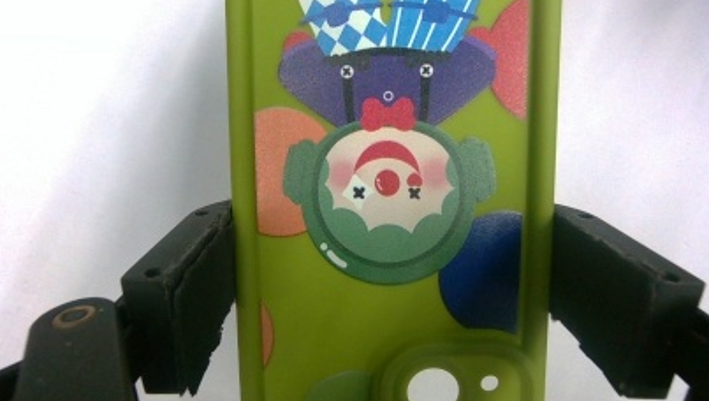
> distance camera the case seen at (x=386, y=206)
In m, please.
That's 0.083 meters.
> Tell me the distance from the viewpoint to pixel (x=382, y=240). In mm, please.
Roughly 84 millimeters.
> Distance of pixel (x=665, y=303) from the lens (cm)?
That's 6.0 centimeters.
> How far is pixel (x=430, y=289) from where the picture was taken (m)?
Roughly 0.085 meters.
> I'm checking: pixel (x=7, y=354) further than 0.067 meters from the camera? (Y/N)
Y
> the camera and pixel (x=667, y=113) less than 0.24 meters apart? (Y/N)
Y
